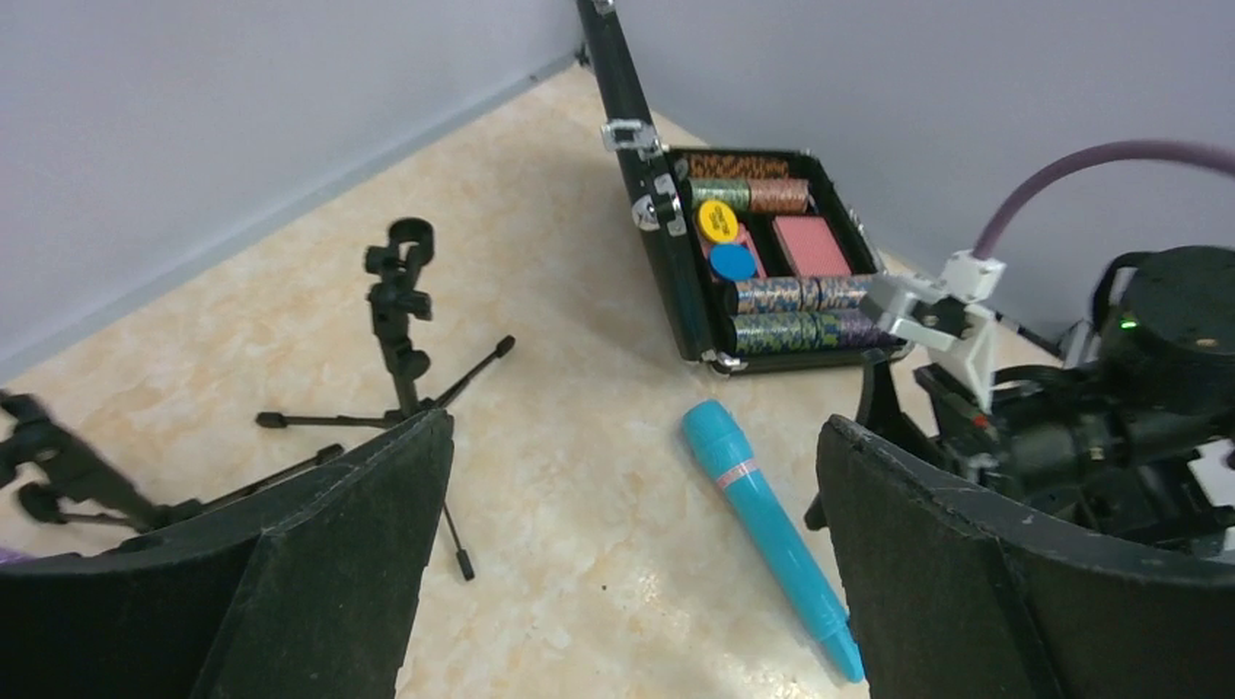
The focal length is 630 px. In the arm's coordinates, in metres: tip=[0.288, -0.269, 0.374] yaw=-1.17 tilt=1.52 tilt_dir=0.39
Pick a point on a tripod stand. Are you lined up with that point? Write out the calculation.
Tripod stand: pixel (396, 302)
Going straight down, the gripper lands at: (558, 687)
Error right in the picture ≈ -0.112 m
Error up in the picture ≈ 0.165 m
Picture right, in the arm's axes = (cos(yaw), sin(yaw)) = (cos(-1.17), sin(-1.17)) = (0.390, -0.921)
Picture up, in the arm's axes = (-sin(yaw), cos(yaw)) = (0.921, 0.390)
Move = error right × picture right + error up × picture up = -0.112 × (0.390, -0.921) + 0.165 × (0.921, 0.390) = (0.108, 0.168) m
Target = tip + move = (0.288, -0.269) + (0.108, 0.168) = (0.396, -0.101) m
Distance to move = √(0.108² + 0.168²) = 0.200 m
Lined up (within 0.02 m)? 0.200 ≥ 0.02, so no
